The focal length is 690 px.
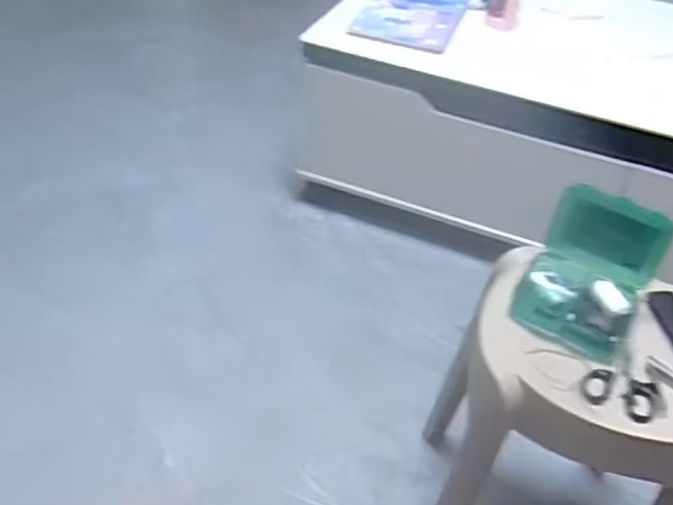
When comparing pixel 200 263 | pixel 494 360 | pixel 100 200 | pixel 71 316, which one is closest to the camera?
pixel 494 360

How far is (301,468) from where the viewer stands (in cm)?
112.3

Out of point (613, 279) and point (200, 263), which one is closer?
point (613, 279)

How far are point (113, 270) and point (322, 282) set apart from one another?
1.471 ft

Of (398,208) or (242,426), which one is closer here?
(242,426)

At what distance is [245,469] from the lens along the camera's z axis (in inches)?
44.08

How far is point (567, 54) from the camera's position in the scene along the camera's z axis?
156.9 cm

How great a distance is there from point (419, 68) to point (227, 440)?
2.700ft

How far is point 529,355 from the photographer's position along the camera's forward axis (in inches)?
30.37

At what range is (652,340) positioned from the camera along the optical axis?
2.616ft

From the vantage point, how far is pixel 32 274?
143.8cm

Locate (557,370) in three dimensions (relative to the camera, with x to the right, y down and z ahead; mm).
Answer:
(242, 130, 753)

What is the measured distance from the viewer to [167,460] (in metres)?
1.126

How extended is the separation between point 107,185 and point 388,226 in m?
0.709

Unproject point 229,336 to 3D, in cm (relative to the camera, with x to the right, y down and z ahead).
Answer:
(-21.2, 16.6, 134.8)

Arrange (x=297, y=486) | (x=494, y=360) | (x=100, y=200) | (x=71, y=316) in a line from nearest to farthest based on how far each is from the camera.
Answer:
1. (x=494, y=360)
2. (x=297, y=486)
3. (x=71, y=316)
4. (x=100, y=200)

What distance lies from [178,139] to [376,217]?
24.33 inches

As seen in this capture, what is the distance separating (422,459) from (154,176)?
1.008m

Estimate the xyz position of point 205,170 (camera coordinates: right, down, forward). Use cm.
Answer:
(-33.6, -21.0, 176.4)

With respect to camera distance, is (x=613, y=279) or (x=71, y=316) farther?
(x=71, y=316)

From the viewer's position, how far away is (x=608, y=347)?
0.786m

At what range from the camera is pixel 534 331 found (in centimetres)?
79.5

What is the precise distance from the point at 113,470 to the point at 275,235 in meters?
0.661
